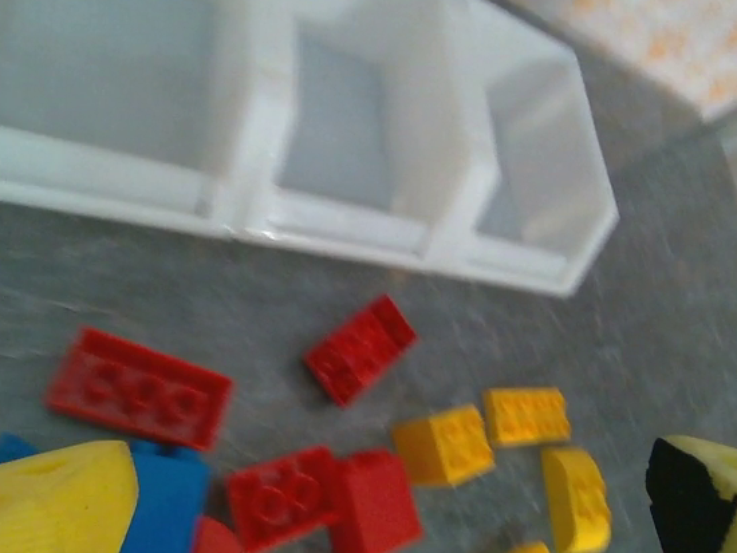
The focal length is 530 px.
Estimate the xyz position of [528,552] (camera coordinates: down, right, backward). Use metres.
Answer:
(0.152, 0.088, -0.287)

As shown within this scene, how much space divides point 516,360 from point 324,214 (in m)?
0.179

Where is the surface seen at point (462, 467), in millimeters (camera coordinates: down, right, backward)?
(94, 46, -258)

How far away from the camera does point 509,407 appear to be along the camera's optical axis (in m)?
0.326

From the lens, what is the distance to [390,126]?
0.366 metres

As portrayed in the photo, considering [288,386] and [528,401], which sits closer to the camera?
[288,386]

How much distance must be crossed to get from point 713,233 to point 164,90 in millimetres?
606

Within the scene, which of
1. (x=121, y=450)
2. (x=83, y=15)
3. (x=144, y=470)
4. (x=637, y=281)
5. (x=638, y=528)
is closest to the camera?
(x=121, y=450)

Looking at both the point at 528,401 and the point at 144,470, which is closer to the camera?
the point at 144,470

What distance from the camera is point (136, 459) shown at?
0.639ft

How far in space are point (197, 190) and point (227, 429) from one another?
110 millimetres

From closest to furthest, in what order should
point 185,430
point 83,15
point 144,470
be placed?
1. point 144,470
2. point 185,430
3. point 83,15

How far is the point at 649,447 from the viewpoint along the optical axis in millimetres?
403

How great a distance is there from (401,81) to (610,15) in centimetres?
38.5

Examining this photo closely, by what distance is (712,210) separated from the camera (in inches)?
24.53

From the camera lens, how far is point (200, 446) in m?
0.216

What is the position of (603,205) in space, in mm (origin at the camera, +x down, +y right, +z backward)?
(-49, 162, -356)

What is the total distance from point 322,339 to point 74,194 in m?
0.137

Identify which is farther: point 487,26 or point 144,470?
point 487,26

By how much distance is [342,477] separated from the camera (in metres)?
0.236

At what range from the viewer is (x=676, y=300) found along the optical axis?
50.2 centimetres

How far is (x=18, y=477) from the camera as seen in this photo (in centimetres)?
7.8
